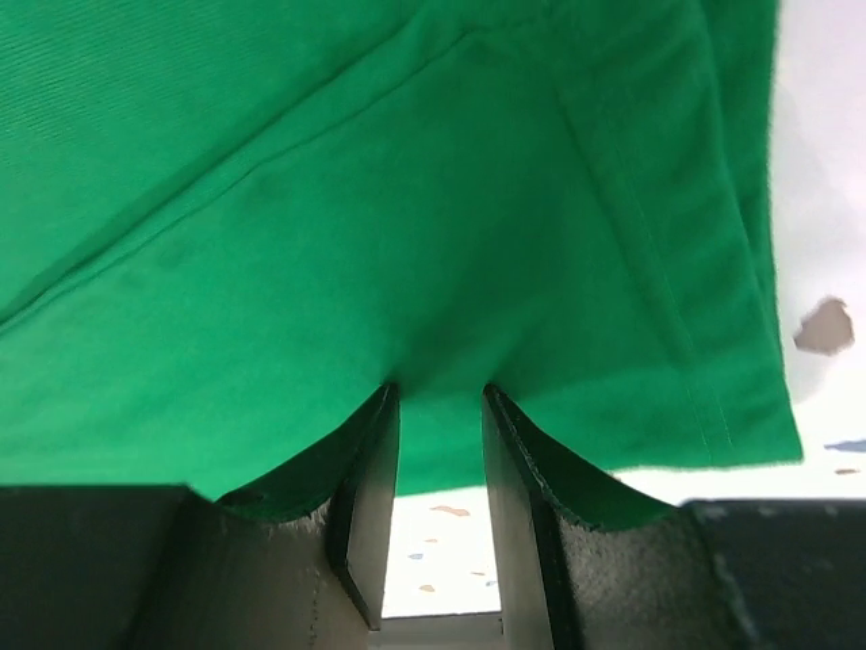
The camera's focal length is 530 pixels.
(1) How far must the arm move sideways so the gripper is aligned with the green cloth at (278, 206)?
Solution: Approximately 32 mm left.
(2) How far forward until the jaws are level with the green cloth at (278, 206)?
Solution: Looks like 6 mm.
